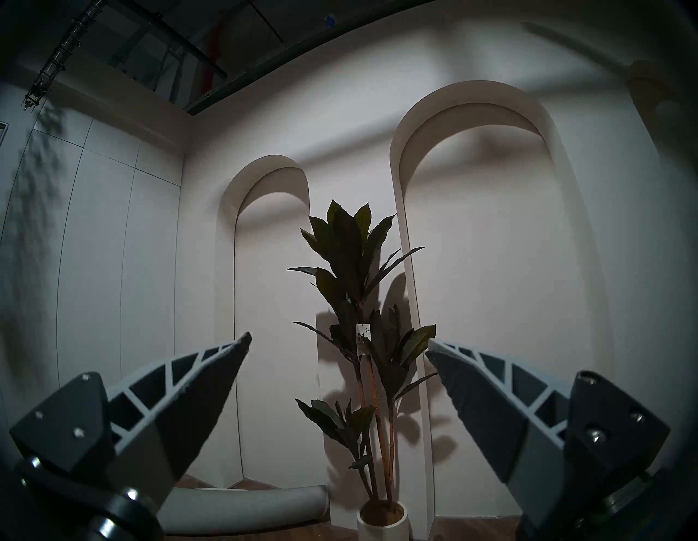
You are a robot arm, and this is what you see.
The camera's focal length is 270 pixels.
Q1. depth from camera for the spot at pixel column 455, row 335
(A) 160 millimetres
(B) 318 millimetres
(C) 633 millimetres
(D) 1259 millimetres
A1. D

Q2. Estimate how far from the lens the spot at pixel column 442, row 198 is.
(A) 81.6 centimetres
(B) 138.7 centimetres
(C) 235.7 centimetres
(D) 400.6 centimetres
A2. B

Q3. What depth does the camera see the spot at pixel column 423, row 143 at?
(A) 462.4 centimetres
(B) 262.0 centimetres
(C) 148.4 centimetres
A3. C

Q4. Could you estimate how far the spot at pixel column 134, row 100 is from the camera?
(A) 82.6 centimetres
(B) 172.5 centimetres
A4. B

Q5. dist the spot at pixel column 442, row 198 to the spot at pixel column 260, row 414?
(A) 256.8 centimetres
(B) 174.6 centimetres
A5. B

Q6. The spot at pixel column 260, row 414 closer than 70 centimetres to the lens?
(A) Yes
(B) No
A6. B

